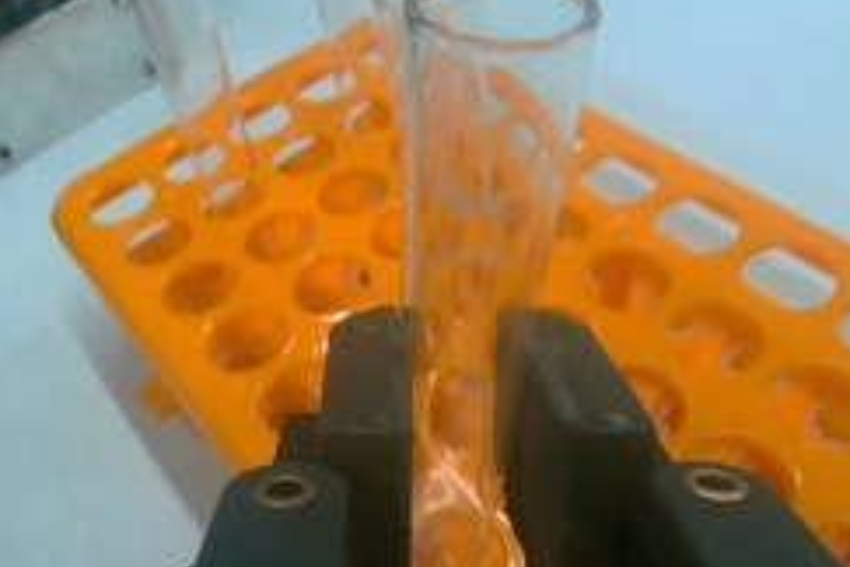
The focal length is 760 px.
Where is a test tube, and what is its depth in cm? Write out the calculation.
Location: (190, 82)
Edges: (167, 90), (226, 69)
Size in pixels = sqrt((226 - 167)**2 + (90 - 69)**2) = 63 px
True size ~ 1.3 cm
Distance from the camera = focal length * true size / size in pixels = 760 * 1.3 / 63 = 15.7 cm
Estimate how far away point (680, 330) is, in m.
0.150
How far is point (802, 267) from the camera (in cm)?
16.7
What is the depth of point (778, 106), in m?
0.255
